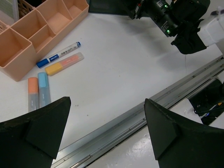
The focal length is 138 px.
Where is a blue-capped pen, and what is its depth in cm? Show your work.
Location: (59, 55)
Endpoints: (37, 66), (80, 43)
Span in pixels = sqrt((80 - 37)**2 + (66 - 43)**2) = 49 px
Real span ~ 14.3 cm
Depth = focal length * real span / span in pixels = 138 * 14.3 / 49 = 40.3 cm
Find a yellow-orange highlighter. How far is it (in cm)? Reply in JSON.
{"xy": [64, 64], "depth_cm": 39.6}
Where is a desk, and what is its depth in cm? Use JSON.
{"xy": [122, 63], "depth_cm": 46.9}
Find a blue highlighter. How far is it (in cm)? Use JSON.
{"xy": [43, 90], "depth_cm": 35.8}
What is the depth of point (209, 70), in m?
0.597
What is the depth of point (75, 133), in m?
0.362
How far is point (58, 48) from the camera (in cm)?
42.0
